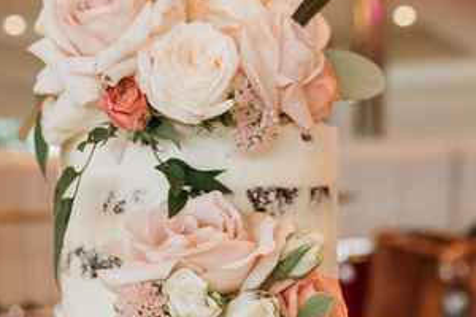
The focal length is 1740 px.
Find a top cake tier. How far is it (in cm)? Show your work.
Location: (145, 186)
Opposite edges: (65, 243), (335, 151)
Size in pixels = sqrt((335 - 65)**2 + (243 - 151)**2) = 285 px
Actual size ~ 16.2 cm
Depth = focal length * actual size / size in pixels = 1740 * 16.2 / 285 = 98.9 cm
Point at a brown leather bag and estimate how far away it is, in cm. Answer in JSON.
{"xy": [456, 289], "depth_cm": 341.2}
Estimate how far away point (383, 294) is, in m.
3.736
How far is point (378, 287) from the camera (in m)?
3.753
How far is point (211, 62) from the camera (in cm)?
92.0
